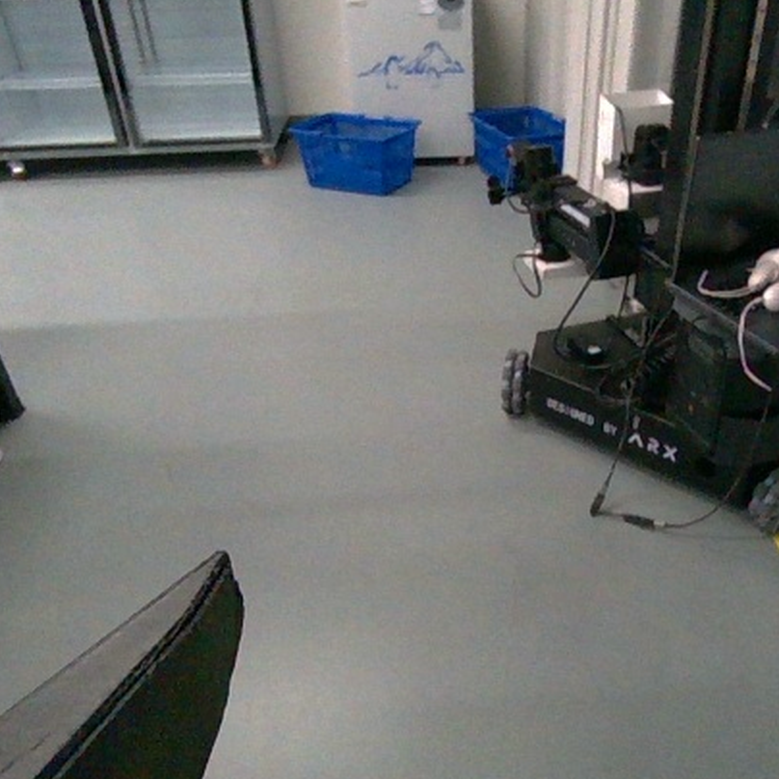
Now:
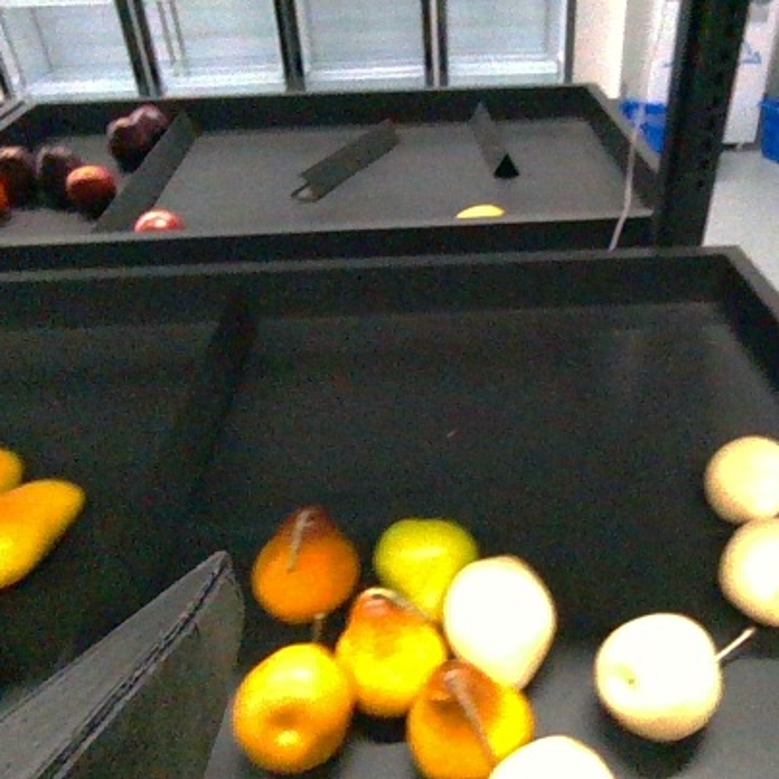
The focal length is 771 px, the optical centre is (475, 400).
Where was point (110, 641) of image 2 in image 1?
on the gripper
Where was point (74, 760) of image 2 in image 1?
on the gripper
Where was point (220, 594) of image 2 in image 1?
on the gripper
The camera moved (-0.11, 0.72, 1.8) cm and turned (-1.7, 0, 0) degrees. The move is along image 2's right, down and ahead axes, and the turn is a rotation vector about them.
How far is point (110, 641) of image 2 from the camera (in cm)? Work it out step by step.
Match in image 1: it moves with the camera, so can't triangulate
Depth by eye ≈ 8.0 cm
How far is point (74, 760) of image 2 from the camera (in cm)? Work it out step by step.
Match in image 1: it moves with the camera, so can't triangulate
Depth by eye ≈ 6.6 cm
